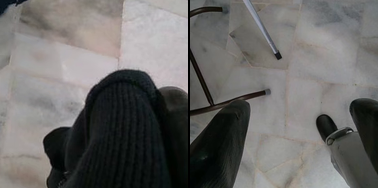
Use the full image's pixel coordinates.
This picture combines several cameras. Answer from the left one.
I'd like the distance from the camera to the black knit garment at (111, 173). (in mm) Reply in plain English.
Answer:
The black knit garment at (111, 173) sits 56 mm from the camera.
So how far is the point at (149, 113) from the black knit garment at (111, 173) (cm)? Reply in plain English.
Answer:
Straight-line distance, the point at (149, 113) to the black knit garment at (111, 173): 1.8 cm.
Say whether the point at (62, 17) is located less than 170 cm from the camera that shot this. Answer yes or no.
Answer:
Yes
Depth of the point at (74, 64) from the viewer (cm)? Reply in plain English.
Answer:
The distance between the lens and the point at (74, 64) is 78.0 cm.
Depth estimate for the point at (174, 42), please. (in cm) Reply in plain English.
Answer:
The distance between the lens and the point at (174, 42) is 81.7 cm.
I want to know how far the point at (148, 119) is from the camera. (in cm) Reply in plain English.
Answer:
The point at (148, 119) appears at a camera distance of 6.3 cm.
